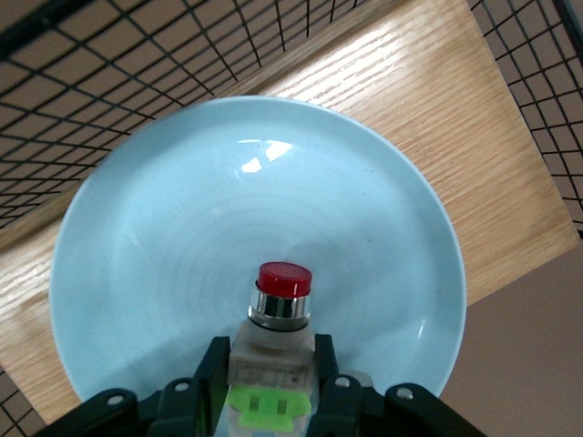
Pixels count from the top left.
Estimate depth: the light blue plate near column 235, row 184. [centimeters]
Around 16.6 cm
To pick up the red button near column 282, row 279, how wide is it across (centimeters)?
Around 2.1 cm
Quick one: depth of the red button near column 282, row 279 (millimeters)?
Around 140 mm
